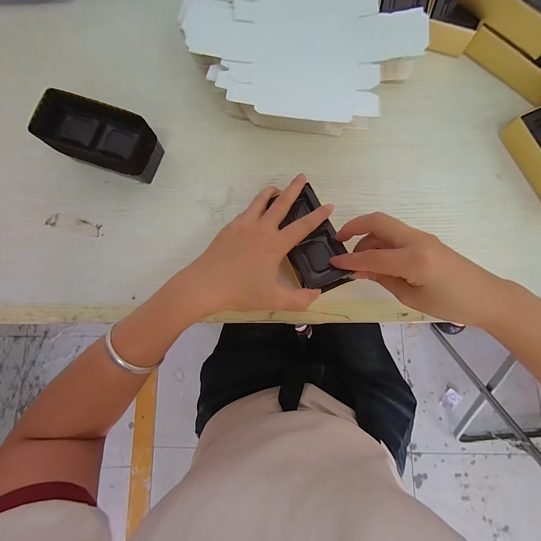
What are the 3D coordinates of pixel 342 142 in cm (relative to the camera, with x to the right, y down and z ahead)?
(8.6, -15.2, 31.6)

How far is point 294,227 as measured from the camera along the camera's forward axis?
0.24 meters

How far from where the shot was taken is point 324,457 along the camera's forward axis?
26.4 cm

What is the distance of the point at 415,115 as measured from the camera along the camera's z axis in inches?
12.58

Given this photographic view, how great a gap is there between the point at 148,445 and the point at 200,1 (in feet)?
3.94

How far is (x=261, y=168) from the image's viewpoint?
32.0cm

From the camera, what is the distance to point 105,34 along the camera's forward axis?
0.37m

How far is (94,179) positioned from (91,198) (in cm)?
2.4

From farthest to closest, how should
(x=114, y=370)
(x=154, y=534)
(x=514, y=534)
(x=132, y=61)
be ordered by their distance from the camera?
(x=514, y=534) > (x=132, y=61) > (x=114, y=370) > (x=154, y=534)

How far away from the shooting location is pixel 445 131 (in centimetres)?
31.7

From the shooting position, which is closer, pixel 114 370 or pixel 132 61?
pixel 114 370

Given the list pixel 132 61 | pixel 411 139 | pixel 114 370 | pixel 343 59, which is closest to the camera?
pixel 114 370

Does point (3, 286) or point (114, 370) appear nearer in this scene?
point (114, 370)

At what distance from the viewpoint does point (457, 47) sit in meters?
0.32

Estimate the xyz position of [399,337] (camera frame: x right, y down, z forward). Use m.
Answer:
(0.469, 0.242, 0.962)

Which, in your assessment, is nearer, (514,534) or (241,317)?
(241,317)

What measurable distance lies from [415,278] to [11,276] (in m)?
0.43

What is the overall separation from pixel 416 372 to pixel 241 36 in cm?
105.9

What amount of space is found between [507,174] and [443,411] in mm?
933

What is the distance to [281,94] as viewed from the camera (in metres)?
0.28

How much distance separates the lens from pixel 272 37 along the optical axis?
29.4 centimetres

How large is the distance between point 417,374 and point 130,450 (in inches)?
42.17

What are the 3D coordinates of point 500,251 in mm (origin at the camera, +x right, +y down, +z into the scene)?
(256, -21, 295)
